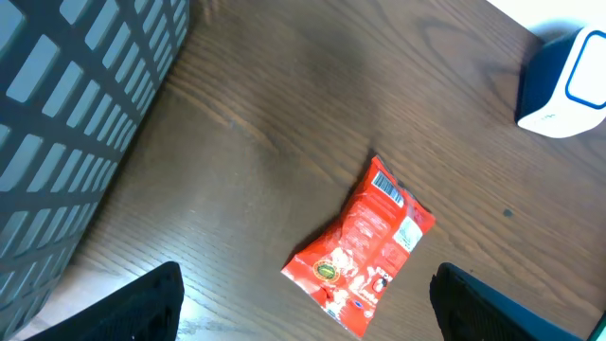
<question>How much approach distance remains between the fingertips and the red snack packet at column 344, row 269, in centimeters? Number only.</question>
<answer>17.6</answer>
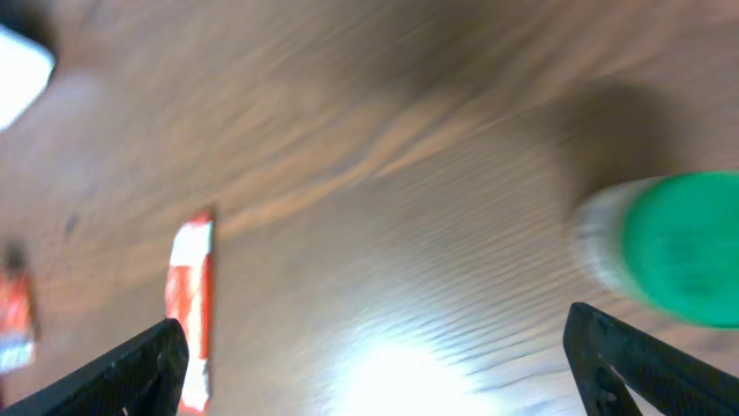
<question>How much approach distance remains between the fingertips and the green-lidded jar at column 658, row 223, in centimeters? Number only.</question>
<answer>6.5</answer>
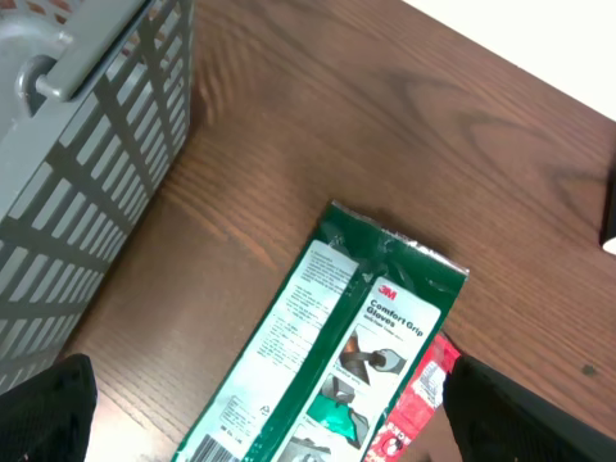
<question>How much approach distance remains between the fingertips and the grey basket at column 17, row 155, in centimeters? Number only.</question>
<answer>8.7</answer>
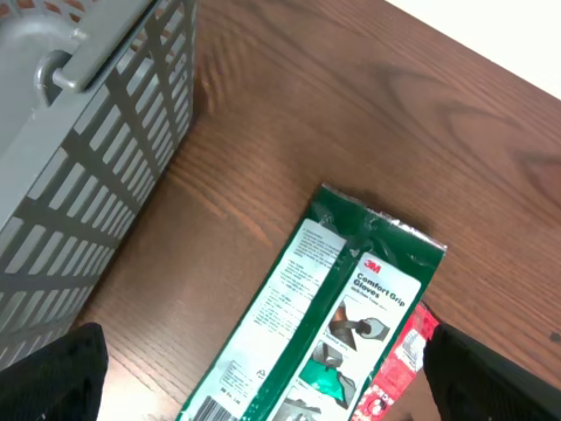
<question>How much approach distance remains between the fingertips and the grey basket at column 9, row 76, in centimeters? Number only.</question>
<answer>35.6</answer>
